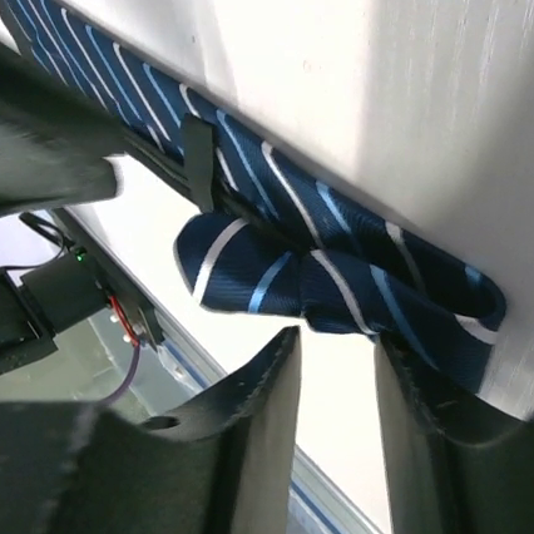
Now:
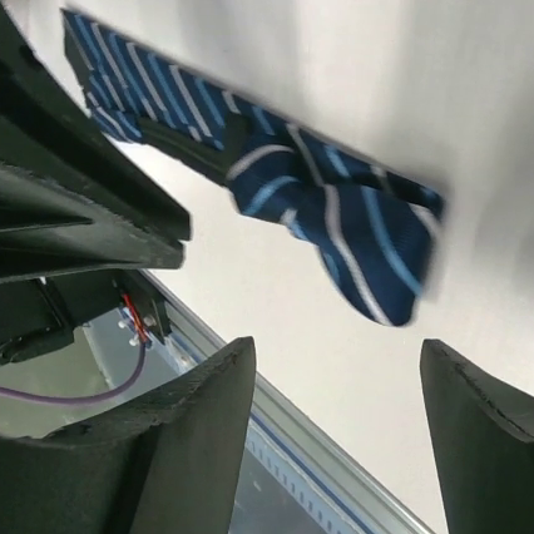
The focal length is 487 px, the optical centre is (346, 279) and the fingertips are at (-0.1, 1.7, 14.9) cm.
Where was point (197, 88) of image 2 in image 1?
[146, 75]
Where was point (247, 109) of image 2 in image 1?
[209, 113]
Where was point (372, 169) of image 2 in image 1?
[386, 226]
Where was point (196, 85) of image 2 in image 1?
[144, 71]
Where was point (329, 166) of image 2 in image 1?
[322, 213]
